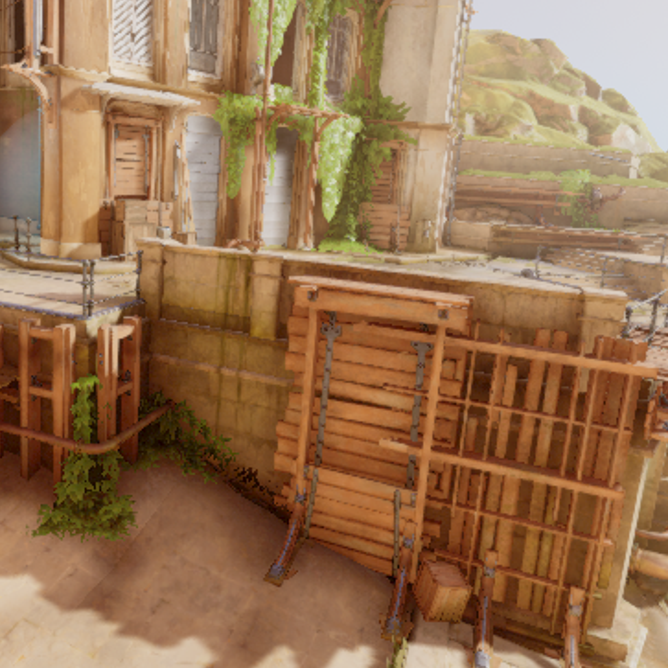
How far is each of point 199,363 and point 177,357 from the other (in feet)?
1.65

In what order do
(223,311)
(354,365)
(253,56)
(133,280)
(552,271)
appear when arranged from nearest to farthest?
1. (354,365)
2. (223,311)
3. (133,280)
4. (253,56)
5. (552,271)

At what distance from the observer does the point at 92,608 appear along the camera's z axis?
26.9 feet

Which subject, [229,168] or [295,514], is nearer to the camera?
[295,514]

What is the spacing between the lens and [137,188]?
15128 mm

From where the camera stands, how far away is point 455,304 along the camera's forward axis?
8.77 meters

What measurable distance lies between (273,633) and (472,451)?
4.03 meters

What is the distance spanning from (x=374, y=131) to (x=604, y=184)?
1201cm

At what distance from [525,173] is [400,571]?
72.3ft

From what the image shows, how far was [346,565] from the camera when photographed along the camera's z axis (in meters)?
10.3

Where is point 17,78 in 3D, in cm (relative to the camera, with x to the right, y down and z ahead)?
(-1005, -812, 1697)

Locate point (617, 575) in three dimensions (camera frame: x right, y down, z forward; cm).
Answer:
(420, 358, 989)

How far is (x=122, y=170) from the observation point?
48.2 ft

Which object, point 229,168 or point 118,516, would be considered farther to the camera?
point 229,168

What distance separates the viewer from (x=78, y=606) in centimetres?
817

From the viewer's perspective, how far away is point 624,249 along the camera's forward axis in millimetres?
24870

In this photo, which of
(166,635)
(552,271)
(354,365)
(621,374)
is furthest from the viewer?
(552,271)

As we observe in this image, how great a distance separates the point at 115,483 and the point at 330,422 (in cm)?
386

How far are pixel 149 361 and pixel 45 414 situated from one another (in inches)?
85.2

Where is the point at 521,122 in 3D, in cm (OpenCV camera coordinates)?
(954, -1104, 3086)

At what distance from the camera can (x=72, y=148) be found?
13.2 m

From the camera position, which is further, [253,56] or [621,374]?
[253,56]

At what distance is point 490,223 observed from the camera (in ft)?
81.9
